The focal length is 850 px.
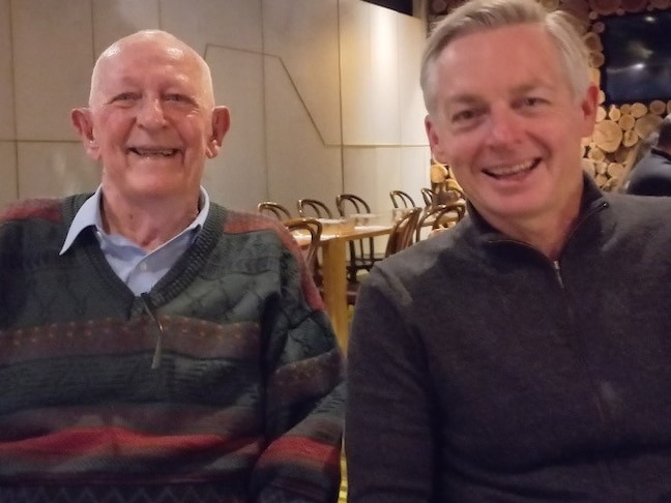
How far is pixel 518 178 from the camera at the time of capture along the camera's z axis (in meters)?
1.23

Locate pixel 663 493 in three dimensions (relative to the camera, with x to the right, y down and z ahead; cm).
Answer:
(43, 32, 111)

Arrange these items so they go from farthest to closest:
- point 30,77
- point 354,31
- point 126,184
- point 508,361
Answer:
point 354,31 → point 30,77 → point 126,184 → point 508,361

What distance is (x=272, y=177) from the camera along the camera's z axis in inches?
259

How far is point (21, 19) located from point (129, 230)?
369cm

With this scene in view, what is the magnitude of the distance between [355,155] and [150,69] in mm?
6220

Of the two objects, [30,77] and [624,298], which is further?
[30,77]

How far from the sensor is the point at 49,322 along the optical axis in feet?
4.42

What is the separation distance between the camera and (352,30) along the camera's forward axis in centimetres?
751

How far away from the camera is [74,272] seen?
4.57 ft

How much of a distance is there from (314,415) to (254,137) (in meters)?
5.17

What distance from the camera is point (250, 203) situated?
6.30 meters

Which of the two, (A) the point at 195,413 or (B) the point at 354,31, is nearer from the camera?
(A) the point at 195,413

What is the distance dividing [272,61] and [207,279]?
541cm

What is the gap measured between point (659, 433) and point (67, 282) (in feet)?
3.04

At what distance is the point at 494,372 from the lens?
116 cm

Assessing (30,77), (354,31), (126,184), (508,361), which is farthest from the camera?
(354,31)

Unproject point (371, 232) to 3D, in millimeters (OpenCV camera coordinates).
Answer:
(195, -104, 4631)

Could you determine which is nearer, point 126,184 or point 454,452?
point 454,452

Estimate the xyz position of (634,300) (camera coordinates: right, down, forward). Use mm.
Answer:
(415, 68, 1181)

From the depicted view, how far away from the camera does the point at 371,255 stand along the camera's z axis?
18.6 feet

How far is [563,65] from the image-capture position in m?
1.24

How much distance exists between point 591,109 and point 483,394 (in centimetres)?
47
